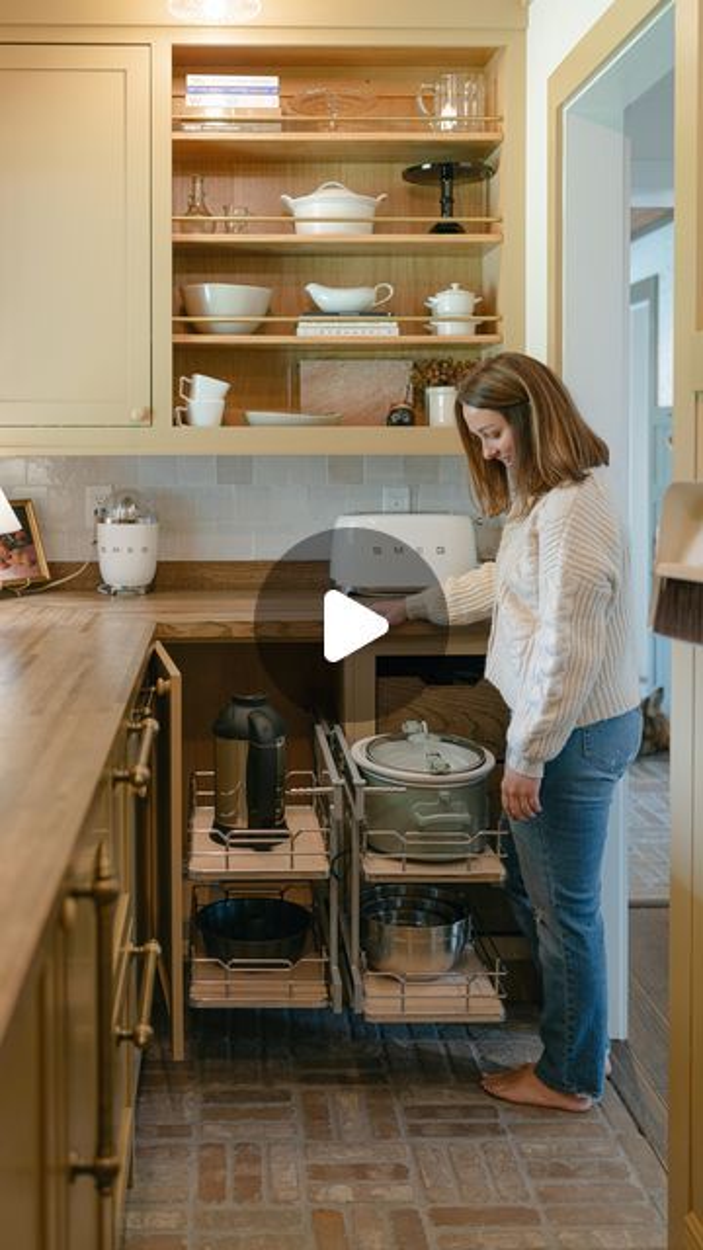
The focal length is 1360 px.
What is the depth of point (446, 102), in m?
3.471
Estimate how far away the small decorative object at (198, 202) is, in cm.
352.4
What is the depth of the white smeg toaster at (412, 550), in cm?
322.9
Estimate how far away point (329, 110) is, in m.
3.541
